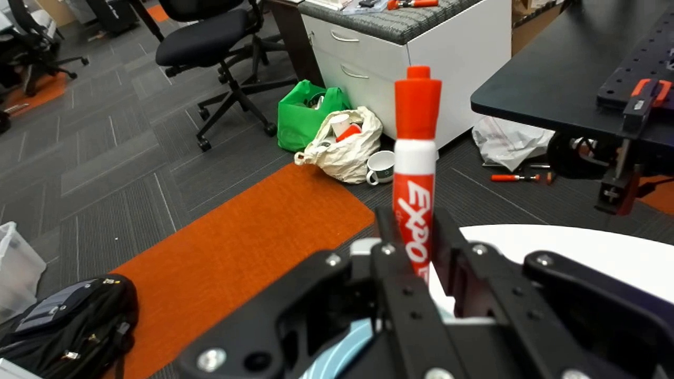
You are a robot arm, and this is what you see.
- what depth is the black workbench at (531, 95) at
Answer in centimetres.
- About 48.3 centimetres from the camera.
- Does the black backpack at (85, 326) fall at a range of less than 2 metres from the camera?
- yes
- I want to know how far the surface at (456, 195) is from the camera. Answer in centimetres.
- It's about 132.2 centimetres away.
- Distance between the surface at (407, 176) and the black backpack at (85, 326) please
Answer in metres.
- Approximately 1.290 metres.
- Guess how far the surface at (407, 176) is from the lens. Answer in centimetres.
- I'd say 15.0 centimetres.
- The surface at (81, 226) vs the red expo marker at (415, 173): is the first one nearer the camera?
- no
